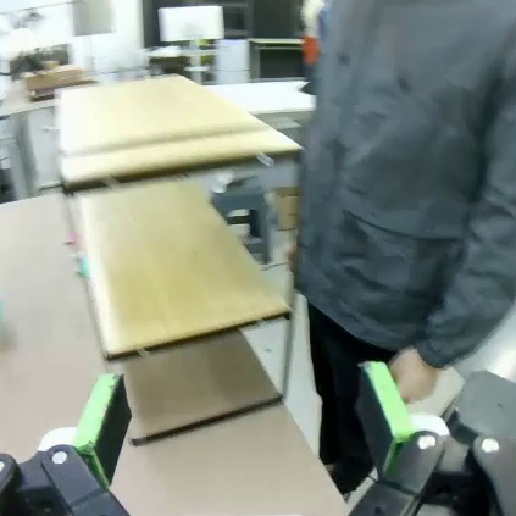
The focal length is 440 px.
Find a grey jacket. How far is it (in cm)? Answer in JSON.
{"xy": [437, 156], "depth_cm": 48.5}
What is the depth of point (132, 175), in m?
0.335
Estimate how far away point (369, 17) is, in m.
0.509
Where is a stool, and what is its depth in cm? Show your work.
Position in the image: (244, 195)
Endpoints: (230, 183), (269, 260)
Apparent span = √((269 − 230)² + (260 − 183)²) = 86 px
Real span ≈ 48.3 cm
Depth = focal length × real span ÷ apparent span = 440 × 48.3 ÷ 86 = 247.1 cm
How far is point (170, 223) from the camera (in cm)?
63.7
